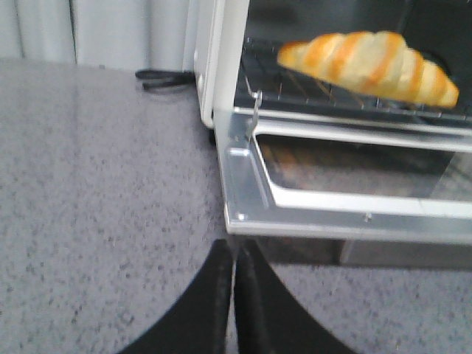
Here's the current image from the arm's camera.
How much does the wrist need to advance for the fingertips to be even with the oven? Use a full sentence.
The approach depth from the fingertips to the oven is about 0.205 meters.
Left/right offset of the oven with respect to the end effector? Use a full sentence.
The TCP must translate sideways to align with the oven, by 0.119 meters to the right.
